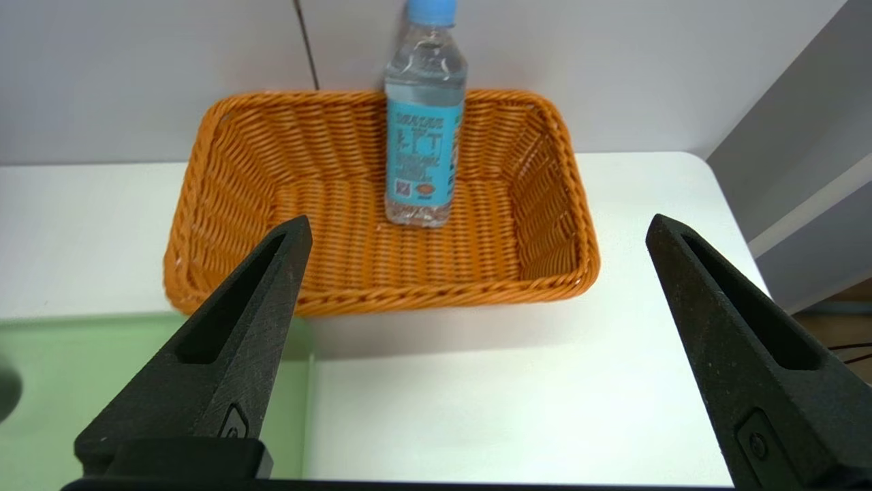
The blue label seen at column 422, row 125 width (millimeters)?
Roughly 53 mm.
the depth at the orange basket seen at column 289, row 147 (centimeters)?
Somewhere near 39.7 cm.
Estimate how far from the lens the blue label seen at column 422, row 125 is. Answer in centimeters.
The camera is 31.7 cm from the blue label seen at column 422, row 125.
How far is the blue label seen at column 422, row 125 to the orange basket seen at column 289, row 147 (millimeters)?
Approximately 147 mm.
